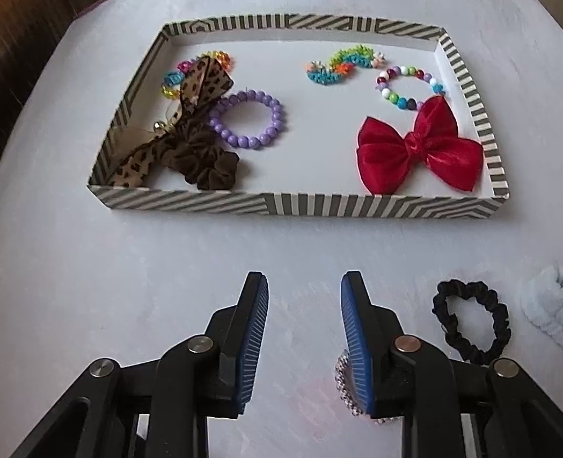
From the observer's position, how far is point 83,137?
0.297 m

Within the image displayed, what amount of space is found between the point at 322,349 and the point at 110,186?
201 mm

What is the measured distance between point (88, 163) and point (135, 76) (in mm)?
98

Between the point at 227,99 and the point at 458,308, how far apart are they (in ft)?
0.867

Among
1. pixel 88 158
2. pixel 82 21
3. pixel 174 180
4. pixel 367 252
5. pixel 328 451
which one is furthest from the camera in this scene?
pixel 82 21

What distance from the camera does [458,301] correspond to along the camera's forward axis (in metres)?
0.212

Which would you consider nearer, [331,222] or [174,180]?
[331,222]

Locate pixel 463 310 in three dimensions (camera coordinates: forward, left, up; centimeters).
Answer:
(20.8, -13.0, -6.2)

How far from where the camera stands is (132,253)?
0.242 m

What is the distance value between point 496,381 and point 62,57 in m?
0.550

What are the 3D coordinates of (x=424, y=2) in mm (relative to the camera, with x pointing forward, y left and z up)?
(327, -185, 293)

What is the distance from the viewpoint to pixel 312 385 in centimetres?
19.8

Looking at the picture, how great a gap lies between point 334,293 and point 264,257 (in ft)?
0.182

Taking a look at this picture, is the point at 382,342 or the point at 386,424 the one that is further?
the point at 386,424

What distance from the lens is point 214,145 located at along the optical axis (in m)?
0.274

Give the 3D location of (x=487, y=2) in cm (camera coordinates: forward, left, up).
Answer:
(32.4, -29.5, 32.1)

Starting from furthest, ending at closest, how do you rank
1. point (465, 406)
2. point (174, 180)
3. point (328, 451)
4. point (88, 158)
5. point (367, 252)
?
point (88, 158) > point (174, 180) > point (367, 252) > point (328, 451) > point (465, 406)

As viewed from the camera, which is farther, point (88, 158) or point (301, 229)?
point (88, 158)

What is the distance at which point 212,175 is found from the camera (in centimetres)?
24.5

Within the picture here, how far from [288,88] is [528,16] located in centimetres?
41.9

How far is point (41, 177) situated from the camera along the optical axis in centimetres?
28.0

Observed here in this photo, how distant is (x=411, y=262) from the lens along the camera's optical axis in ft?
0.742

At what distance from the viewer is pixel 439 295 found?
20.2 cm
